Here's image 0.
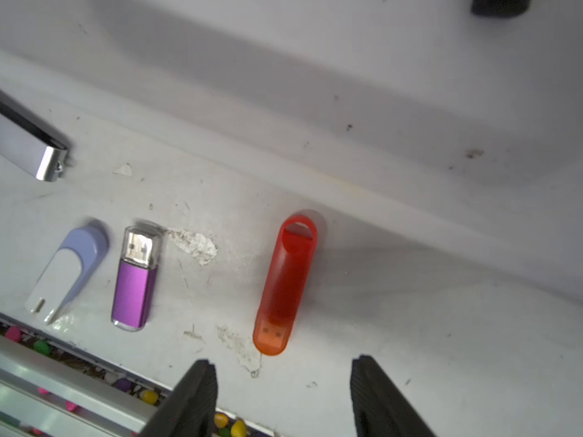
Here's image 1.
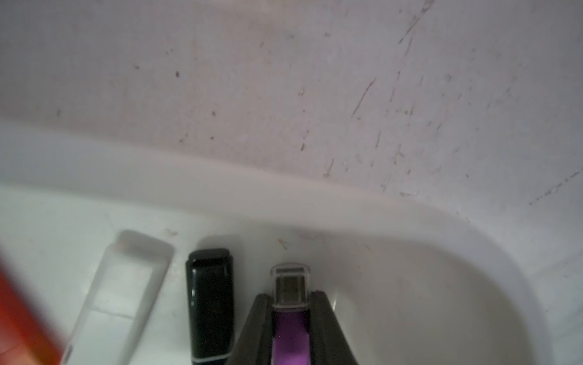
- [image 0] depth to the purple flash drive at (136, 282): 0.133 m
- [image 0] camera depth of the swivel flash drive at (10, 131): 0.123 m
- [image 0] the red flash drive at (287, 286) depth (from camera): 0.124 m
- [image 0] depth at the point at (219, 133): 0.120 m
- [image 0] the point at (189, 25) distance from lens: 0.111 m
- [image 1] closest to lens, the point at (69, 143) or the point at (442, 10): the point at (69, 143)
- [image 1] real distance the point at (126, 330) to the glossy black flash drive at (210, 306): 0.035 m
